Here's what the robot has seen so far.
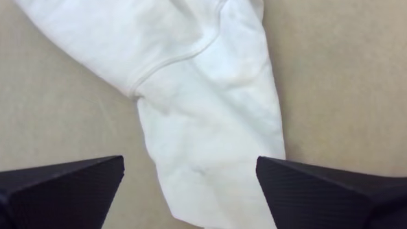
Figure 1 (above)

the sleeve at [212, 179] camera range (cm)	15.2
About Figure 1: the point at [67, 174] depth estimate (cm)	6.4
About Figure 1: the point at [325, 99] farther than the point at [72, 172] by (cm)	10.5
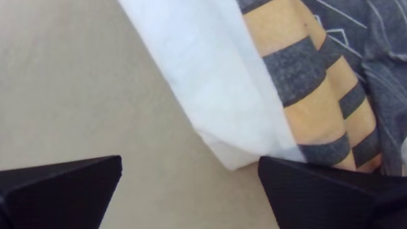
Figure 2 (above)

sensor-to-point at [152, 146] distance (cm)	17.2
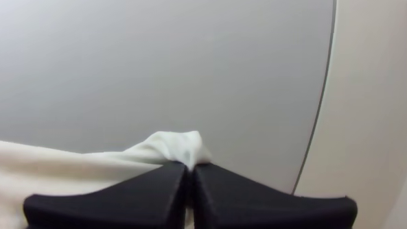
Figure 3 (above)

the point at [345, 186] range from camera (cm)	62.9
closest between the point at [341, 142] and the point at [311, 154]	point at [341, 142]
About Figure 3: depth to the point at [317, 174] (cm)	75.1
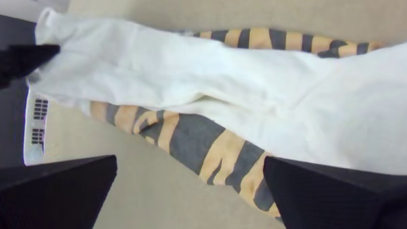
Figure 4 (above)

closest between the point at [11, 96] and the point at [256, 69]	point at [256, 69]
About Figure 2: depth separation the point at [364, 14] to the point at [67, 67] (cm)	8.4
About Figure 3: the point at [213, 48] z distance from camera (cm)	65.5
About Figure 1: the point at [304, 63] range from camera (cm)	17.9
